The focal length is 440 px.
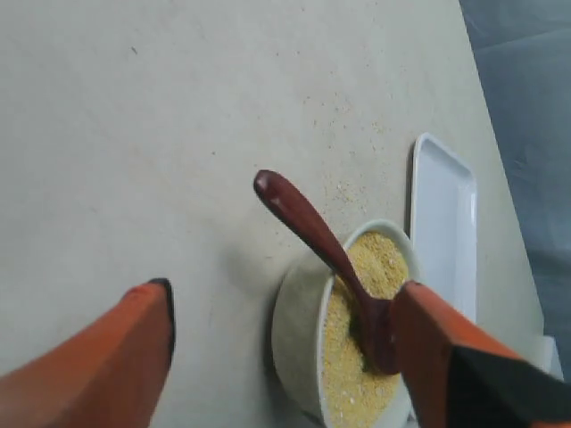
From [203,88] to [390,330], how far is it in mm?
175

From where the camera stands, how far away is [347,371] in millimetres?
243

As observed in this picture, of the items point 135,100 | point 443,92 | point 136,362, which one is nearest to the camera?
point 136,362

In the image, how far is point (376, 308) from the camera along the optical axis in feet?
0.819

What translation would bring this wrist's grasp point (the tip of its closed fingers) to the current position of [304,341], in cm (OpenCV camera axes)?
(0.8, 3.9, 9.0)

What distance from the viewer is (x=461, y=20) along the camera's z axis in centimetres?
56.4

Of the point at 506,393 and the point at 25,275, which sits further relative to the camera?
the point at 25,275

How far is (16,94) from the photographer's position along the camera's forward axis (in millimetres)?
157

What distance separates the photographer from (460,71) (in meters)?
0.556

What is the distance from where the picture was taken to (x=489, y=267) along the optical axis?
0.623 meters

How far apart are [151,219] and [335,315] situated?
0.105 m

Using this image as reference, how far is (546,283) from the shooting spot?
0.986m

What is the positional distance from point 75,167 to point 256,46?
0.432 ft

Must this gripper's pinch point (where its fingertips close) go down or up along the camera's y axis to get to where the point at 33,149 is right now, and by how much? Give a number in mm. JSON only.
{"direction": "up", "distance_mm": 48}

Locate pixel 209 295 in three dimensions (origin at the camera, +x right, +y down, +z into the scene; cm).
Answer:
(-3.8, 5.1, 22.3)

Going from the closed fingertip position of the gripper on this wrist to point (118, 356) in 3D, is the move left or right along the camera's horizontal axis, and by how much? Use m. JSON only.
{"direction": "left", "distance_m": 0.033}

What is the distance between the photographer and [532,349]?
83.2cm

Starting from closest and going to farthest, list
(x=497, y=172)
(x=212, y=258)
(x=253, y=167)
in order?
(x=212, y=258)
(x=253, y=167)
(x=497, y=172)

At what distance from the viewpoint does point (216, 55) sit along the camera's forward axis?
0.233 metres

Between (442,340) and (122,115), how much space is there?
0.155 m

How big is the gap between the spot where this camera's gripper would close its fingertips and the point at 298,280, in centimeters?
11.4

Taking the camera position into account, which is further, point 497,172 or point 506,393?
point 497,172

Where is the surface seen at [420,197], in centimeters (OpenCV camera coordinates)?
(13.5, 0.3, 43.4)

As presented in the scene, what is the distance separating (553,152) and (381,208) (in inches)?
21.96

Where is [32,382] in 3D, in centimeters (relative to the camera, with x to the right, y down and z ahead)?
(-3.9, 2.9, 6.9)

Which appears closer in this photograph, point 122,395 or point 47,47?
point 122,395

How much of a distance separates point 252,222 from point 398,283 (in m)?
0.107
